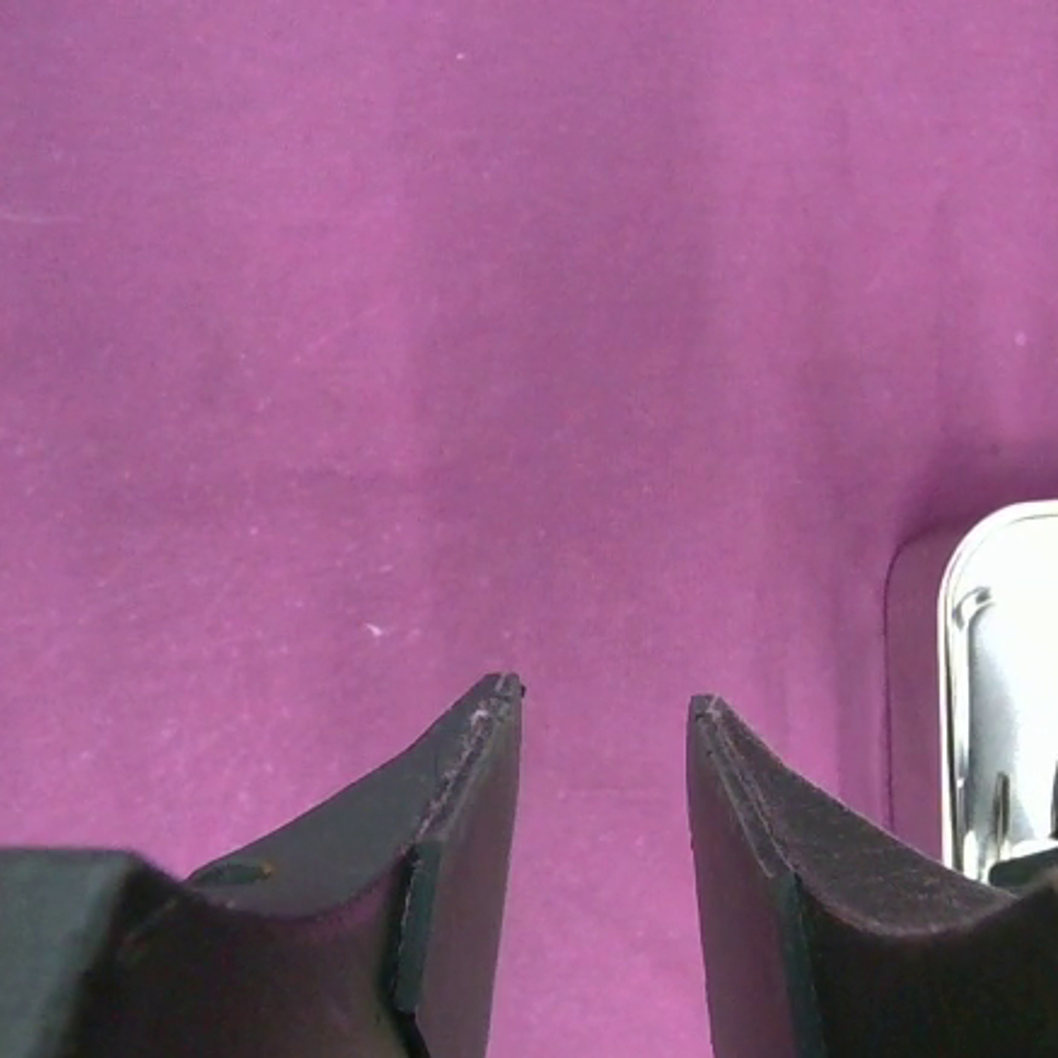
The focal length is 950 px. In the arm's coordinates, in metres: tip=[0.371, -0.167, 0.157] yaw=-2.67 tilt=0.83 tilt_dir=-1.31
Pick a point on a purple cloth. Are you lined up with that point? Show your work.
Purple cloth: at (303, 363)
Where the gripper would land if lowered vertically: (507, 618)
Offset right in the picture ≈ -0.058 m
Offset up in the picture ≈ 0.072 m
Picture right, in the arm's axes = (cos(yaw), sin(yaw)) = (cos(-2.67), sin(-2.67)) = (-0.891, -0.454)
Picture up, in the arm's axes = (-sin(yaw), cos(yaw)) = (0.454, -0.891)
Move = offset right × picture right + offset up × picture up = -0.058 × (-0.891, -0.454) + 0.072 × (0.454, -0.891) = (0.084, -0.038) m
Goal = tip + move = (0.371, -0.167) + (0.084, -0.038) = (0.455, -0.205) m
Length of the move = √(0.084² + (-0.038)²) = 0.092 m
Lined up (within 0.02 m)? 0.092 ≥ 0.02, so no
